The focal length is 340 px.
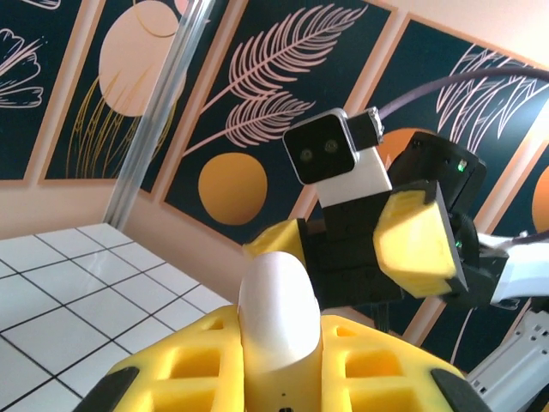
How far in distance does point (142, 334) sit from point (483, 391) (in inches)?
19.60

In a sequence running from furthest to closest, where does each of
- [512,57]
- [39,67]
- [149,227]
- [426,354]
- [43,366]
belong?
[149,227] > [512,57] > [39,67] > [43,366] > [426,354]

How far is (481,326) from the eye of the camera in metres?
0.72

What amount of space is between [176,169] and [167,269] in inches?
9.89

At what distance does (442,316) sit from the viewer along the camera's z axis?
733mm

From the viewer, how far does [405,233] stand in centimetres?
14.3

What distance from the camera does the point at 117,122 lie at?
2.484 ft

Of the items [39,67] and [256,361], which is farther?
[39,67]

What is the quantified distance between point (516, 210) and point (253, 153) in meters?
0.58

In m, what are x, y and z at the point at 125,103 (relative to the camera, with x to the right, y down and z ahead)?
(-0.329, -0.233, 0.754)

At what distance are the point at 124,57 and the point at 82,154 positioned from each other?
21.9 cm

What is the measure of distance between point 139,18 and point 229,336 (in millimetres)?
763

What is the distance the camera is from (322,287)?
229 mm

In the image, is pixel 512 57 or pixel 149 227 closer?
pixel 512 57

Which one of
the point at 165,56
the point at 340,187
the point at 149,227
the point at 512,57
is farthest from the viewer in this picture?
the point at 149,227

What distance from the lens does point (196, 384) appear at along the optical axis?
6.1cm

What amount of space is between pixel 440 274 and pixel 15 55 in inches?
24.86

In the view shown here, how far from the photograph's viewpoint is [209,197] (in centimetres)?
84.2

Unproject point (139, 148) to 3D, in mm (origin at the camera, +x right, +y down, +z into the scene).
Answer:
(-336, -151, 851)

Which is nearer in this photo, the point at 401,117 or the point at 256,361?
the point at 256,361

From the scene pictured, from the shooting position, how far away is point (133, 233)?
0.90 m

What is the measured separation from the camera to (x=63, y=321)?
502 millimetres

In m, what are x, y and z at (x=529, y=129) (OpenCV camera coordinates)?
(0.519, -0.159, 0.678)
